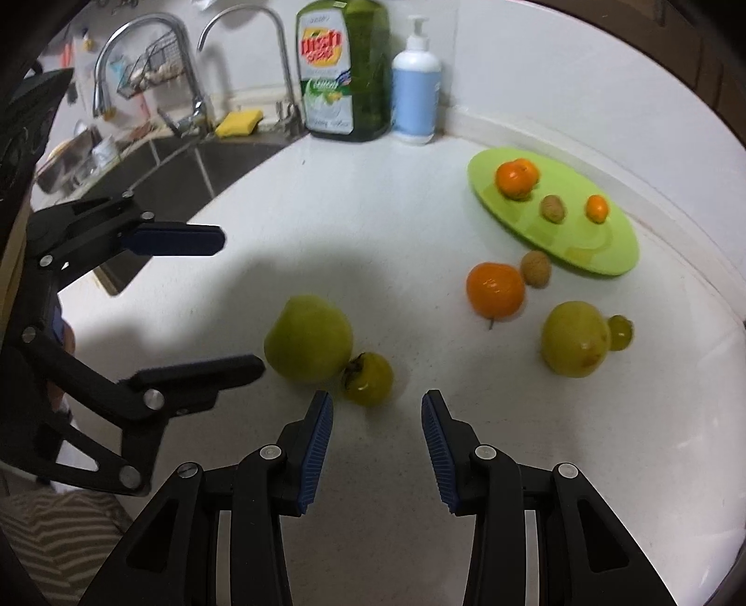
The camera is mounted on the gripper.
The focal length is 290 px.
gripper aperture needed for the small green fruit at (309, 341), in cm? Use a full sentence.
The estimated width of the small green fruit at (309, 341) is 4.3 cm.
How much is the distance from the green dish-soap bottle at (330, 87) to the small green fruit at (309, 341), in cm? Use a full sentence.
The green dish-soap bottle at (330, 87) and the small green fruit at (309, 341) are 32.5 cm apart.
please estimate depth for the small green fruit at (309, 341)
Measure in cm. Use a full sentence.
From the viewpoint of this photo, the small green fruit at (309, 341) is 13.8 cm away.
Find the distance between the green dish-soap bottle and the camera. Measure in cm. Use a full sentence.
The green dish-soap bottle appears at a camera distance of 26.5 cm.
